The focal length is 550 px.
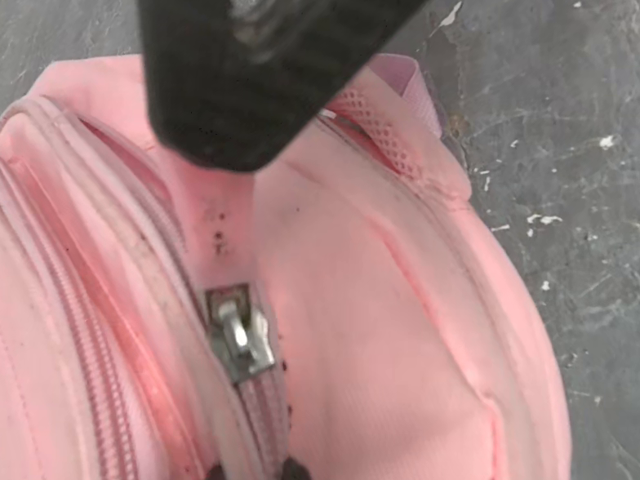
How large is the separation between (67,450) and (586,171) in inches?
8.75

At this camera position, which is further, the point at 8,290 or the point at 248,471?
the point at 8,290

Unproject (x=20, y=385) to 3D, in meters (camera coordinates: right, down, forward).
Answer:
(-0.059, 0.026, 0.104)

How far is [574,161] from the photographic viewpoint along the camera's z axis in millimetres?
245

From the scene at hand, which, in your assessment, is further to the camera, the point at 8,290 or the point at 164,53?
the point at 8,290

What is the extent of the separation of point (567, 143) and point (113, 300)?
0.212 meters

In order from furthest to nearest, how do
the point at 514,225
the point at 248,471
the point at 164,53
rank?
1. the point at 514,225
2. the point at 248,471
3. the point at 164,53

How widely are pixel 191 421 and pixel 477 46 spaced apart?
24.6cm

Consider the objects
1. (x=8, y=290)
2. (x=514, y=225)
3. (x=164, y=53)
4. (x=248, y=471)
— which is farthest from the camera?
(x=514, y=225)

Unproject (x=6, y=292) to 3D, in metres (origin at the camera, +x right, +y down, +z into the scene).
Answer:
(-0.069, 0.011, 0.114)

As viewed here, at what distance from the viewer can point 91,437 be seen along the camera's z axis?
3.66 inches

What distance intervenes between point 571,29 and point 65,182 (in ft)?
0.788

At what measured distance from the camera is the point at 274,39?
0.190 ft

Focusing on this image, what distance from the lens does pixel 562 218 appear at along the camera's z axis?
0.240m

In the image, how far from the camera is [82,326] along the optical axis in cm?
10.3

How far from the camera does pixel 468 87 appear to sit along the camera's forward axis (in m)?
0.277

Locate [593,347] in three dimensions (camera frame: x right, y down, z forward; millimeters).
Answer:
(100, 36, 222)

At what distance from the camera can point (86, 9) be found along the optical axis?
1.529ft

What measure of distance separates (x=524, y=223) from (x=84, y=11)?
0.421 metres

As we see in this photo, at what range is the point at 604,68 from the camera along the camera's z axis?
252 mm

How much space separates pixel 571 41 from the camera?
26.2cm

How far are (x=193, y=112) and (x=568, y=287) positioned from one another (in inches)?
8.07
